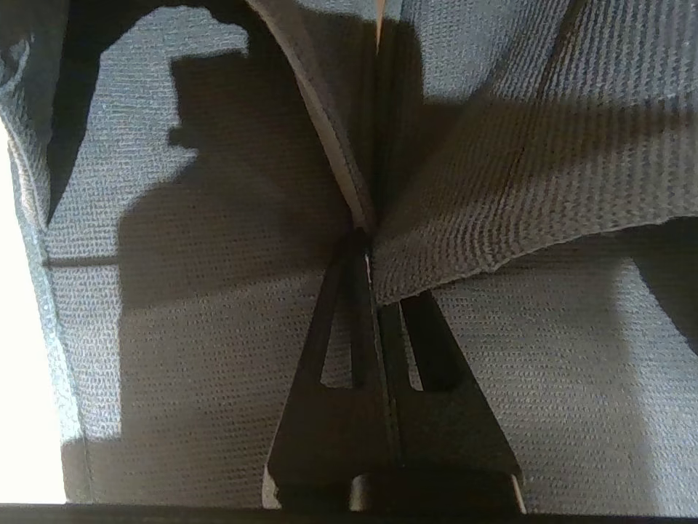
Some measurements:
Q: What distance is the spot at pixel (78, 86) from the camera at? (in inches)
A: 6.5 inches
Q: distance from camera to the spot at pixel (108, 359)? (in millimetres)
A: 161 millimetres
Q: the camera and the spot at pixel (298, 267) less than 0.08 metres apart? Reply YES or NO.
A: NO
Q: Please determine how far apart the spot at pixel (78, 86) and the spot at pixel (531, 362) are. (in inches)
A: 7.3 inches
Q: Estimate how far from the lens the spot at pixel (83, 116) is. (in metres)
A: 0.167 metres
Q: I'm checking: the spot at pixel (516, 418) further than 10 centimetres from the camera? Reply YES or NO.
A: YES
